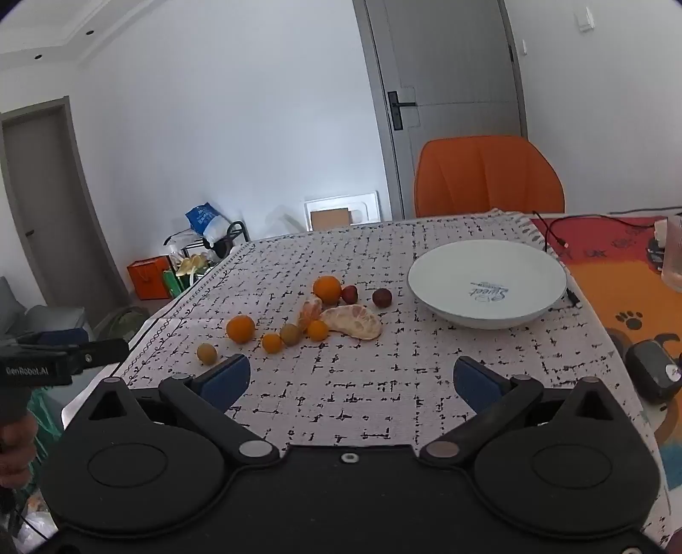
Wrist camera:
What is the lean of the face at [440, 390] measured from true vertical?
90 deg
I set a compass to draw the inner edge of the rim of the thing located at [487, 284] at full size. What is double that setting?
19.2 centimeters
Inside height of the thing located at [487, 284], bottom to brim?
3.3 centimeters
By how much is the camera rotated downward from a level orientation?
27 deg
